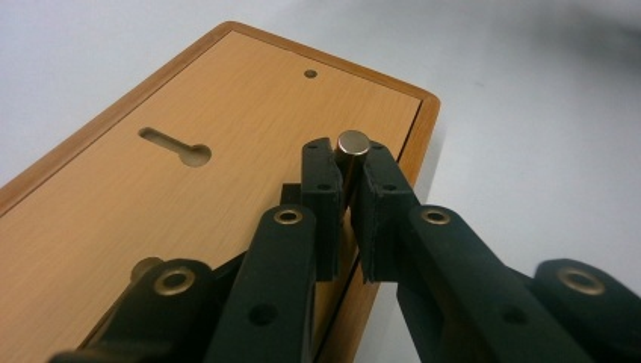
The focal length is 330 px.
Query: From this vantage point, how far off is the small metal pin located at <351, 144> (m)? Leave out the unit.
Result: 0.096
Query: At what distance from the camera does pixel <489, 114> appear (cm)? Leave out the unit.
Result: 19.5
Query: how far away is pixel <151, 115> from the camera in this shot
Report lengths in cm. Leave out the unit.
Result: 13.8
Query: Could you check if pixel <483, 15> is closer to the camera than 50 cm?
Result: Yes
